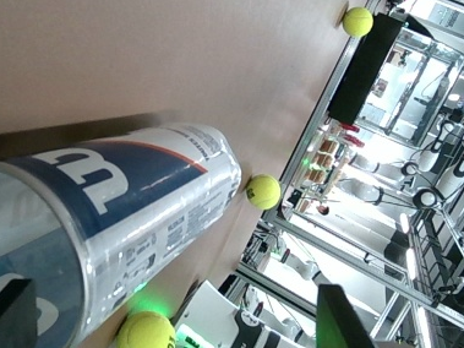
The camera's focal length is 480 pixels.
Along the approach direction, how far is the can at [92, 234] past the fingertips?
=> 0.7 cm.
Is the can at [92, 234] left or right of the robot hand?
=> Left.
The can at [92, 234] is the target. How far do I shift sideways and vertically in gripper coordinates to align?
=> Left: 3.1 cm / up: 2.5 cm.
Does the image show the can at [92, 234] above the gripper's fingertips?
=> Yes.
